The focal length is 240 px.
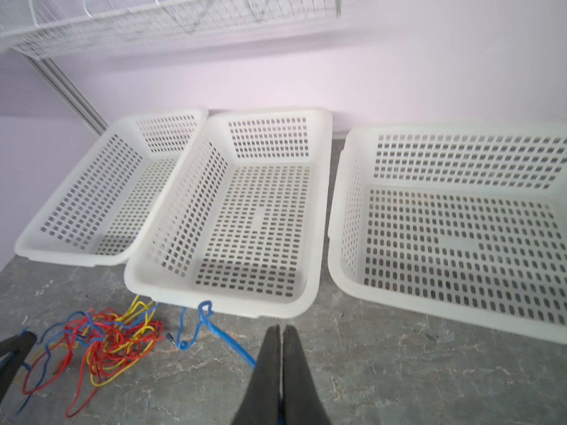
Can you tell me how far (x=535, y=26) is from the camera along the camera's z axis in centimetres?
34.7

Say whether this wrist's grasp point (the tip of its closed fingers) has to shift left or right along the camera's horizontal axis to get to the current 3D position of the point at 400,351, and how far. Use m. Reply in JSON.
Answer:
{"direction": "right", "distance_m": 0.149}

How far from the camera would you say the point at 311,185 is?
46.4cm

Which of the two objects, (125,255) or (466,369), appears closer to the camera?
(466,369)

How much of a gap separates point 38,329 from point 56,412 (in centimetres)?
15.5

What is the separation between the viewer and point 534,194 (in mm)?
369

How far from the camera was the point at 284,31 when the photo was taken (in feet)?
1.40

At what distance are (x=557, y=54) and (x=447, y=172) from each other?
231 mm

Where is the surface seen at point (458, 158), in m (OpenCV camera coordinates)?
(0.269, -0.079, 0.371)

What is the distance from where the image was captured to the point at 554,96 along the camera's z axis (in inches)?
16.23

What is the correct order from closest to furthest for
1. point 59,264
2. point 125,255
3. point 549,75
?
point 125,255, point 549,75, point 59,264

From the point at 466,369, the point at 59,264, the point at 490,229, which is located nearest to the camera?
the point at 466,369

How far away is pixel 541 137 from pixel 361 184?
23.5 centimetres

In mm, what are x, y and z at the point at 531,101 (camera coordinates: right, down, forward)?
(440, -185, 425)

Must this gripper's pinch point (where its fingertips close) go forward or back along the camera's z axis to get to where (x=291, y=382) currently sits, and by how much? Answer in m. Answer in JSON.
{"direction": "back", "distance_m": 0.029}

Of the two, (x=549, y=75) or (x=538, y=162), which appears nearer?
(x=538, y=162)

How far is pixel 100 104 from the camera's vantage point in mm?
679

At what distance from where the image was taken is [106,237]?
49.8cm

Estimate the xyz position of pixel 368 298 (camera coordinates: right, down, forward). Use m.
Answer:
(0.086, 0.082, 0.249)

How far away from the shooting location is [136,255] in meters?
0.33

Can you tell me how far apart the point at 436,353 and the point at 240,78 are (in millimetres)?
567

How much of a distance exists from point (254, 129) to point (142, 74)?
1.110ft

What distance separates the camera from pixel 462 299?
318mm

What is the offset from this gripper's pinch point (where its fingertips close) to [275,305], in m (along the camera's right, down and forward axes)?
(-0.006, 0.047, 0.166)

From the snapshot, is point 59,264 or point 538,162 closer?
point 538,162

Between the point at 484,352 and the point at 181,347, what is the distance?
393 millimetres

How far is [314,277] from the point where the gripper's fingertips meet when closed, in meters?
0.18
